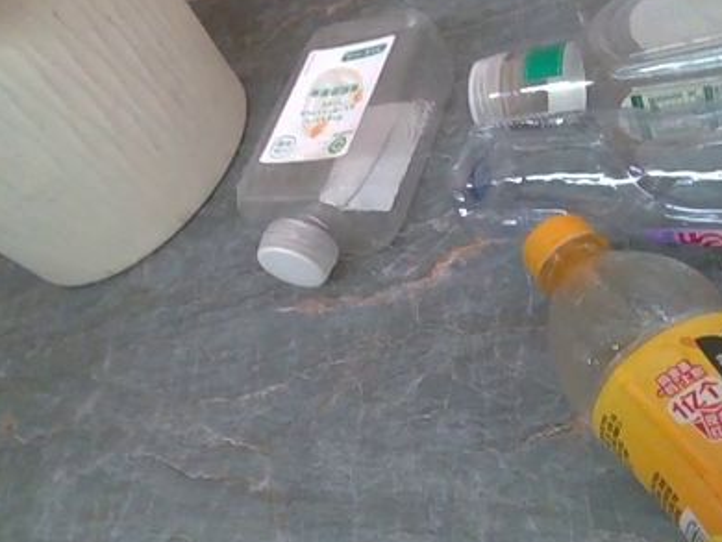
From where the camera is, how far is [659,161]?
0.293 m

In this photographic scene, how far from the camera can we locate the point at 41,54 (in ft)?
1.269

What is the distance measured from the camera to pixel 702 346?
0.223 metres

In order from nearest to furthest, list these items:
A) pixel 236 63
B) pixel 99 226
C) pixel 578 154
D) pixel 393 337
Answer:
pixel 578 154
pixel 393 337
pixel 99 226
pixel 236 63

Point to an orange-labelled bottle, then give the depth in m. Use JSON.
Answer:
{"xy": [717, 389], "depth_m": 0.214}

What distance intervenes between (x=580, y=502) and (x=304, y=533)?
0.399ft

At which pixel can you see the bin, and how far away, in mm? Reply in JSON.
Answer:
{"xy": [4, 84], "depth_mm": 382}

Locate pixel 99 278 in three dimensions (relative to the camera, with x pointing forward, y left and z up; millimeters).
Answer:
(506, 187, -5)

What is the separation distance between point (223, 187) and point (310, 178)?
0.146 metres

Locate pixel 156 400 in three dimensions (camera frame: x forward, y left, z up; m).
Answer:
(0.414, 0.120, -0.076)

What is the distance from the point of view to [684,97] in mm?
309

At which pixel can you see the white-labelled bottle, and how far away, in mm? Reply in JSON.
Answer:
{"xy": [347, 130], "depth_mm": 383}

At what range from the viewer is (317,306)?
395mm

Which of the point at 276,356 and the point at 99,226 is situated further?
the point at 99,226

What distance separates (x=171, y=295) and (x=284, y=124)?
0.444 feet

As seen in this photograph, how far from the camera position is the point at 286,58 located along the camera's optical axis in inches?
21.97

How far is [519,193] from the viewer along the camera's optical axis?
0.319m

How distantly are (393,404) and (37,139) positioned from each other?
0.254 meters

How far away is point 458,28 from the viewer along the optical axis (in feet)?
1.560

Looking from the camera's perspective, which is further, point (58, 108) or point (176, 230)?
point (176, 230)
